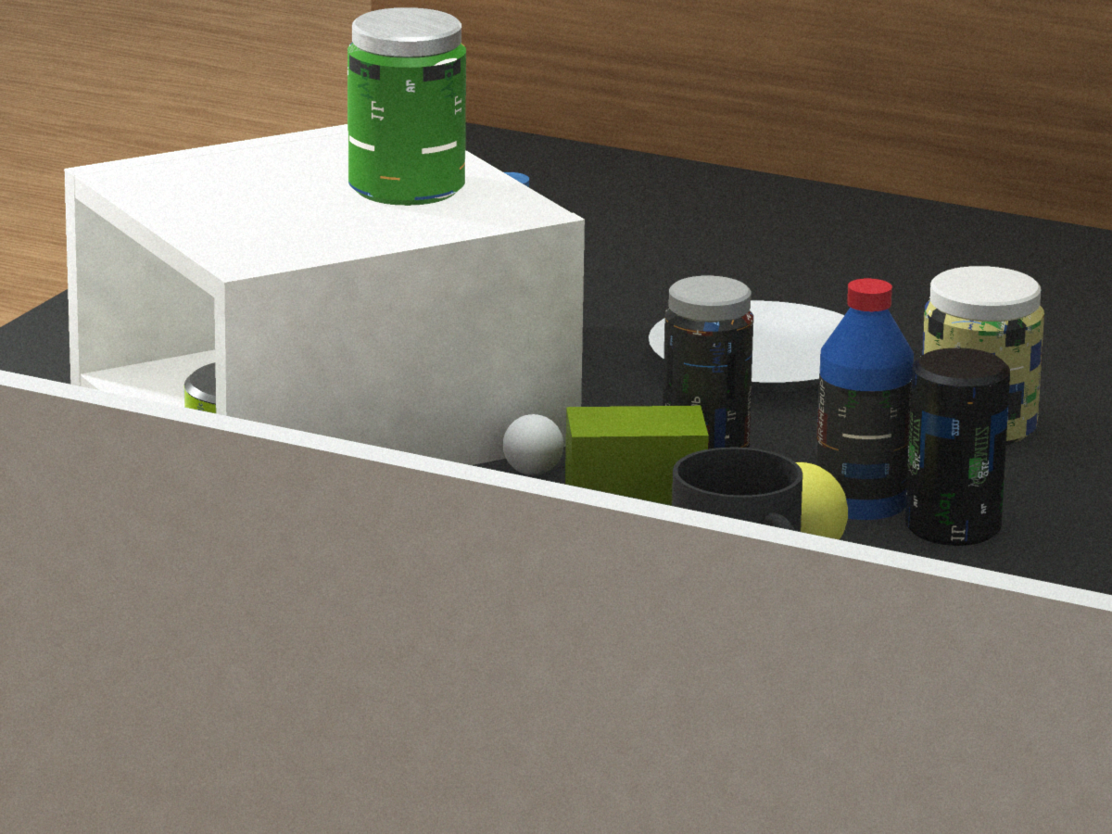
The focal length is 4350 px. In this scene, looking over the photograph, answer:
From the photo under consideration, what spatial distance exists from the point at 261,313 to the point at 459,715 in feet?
1.596

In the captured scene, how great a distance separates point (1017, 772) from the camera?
7.878 ft

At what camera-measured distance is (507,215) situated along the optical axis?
120.68 inches

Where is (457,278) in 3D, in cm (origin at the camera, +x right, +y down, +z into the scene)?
(-6.9, -9.6, 302.1)

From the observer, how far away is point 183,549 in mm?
2606

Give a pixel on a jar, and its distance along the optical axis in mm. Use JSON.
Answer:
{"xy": [711, 355], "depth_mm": 3024}

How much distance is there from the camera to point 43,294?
5.292 m

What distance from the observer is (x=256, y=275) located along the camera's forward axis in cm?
294.1

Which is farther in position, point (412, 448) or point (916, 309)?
point (916, 309)

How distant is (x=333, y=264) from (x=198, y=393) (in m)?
0.165

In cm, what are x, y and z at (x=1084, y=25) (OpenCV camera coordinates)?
(42.7, -31.7, 351.8)

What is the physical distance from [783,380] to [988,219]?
1.396 ft

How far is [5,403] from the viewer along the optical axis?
8.626ft

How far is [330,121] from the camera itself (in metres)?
5.935

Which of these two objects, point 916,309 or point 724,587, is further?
point 916,309

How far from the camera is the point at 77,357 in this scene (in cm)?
318.5

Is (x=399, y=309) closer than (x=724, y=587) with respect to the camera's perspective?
No

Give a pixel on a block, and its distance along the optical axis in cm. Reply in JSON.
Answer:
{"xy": [631, 448], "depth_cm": 298.1}

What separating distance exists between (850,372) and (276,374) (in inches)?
15.41
